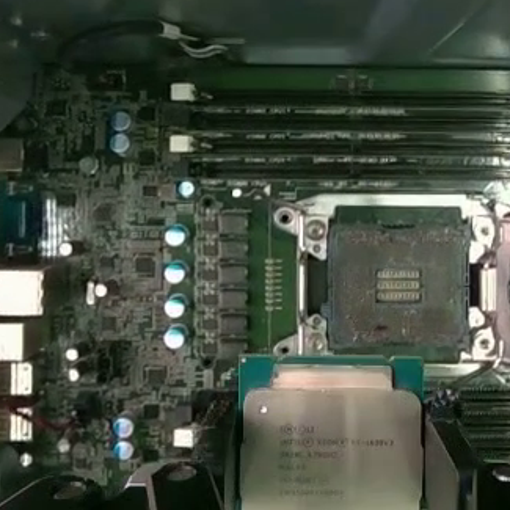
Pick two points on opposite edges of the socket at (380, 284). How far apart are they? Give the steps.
Real size ≈ 5.7 cm
Endpoints: (328, 284), (466, 284)
Size in pixels = 466 - 328 = 138 px
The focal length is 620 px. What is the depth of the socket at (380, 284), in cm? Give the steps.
Depth = focal length × real size / size in pixels = 620 × 5.7 / 138 = 25.6 cm
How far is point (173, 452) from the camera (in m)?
0.25
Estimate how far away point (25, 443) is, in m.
0.25
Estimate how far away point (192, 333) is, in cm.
25.9
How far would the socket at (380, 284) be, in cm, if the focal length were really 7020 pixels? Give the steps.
Depth = focal length × real size / size in pixels = 7020 × 5.7 / 138 = 290.0 cm
